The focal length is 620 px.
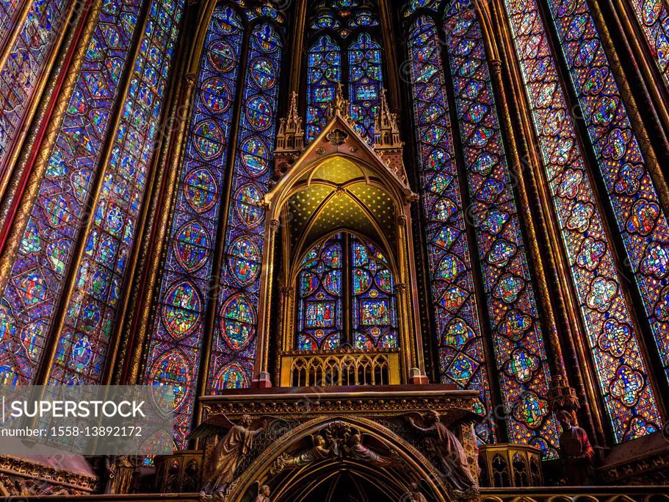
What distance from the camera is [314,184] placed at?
31.8 ft

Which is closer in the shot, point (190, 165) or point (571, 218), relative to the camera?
point (571, 218)

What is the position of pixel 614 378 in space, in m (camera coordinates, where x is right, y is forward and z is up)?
(3.85, 8.59, -1.75)

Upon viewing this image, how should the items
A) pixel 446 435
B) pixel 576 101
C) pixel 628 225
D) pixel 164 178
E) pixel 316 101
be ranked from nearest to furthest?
pixel 446 435
pixel 628 225
pixel 576 101
pixel 164 178
pixel 316 101

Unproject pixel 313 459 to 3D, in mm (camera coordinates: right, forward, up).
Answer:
(-225, 6578, -2192)

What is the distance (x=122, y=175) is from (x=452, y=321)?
6.82 m

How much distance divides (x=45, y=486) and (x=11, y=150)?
4.81 meters

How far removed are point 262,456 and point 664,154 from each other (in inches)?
241

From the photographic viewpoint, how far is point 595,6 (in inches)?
386

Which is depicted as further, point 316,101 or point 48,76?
point 316,101

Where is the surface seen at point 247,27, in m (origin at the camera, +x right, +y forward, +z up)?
(-2.22, 15.94, 5.71)

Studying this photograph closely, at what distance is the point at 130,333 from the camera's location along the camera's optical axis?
35.1 ft

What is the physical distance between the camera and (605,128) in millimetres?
9651

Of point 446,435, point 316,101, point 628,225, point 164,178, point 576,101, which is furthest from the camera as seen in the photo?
point 316,101

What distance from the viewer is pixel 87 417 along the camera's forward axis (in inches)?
391

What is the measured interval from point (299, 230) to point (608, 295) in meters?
4.75

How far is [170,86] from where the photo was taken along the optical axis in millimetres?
13802

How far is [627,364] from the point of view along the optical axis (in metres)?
8.40

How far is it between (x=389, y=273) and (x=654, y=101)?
5890mm

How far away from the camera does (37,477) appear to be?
8404 millimetres

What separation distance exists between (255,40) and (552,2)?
7351 mm

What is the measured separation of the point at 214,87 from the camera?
14576 mm

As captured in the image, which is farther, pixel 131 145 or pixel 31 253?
pixel 131 145
